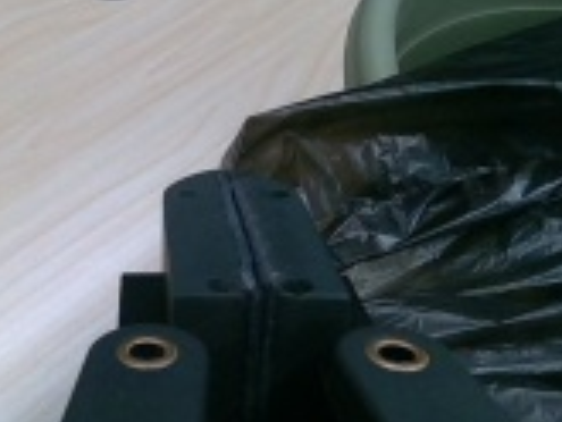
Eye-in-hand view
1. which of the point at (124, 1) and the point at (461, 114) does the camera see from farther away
point at (124, 1)
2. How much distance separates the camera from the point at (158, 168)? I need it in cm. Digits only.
40.0
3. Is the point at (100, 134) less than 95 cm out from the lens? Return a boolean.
true
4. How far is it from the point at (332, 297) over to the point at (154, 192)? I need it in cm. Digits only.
31.4
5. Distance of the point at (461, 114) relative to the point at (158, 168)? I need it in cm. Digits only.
26.3
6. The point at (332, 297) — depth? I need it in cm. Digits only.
8.2
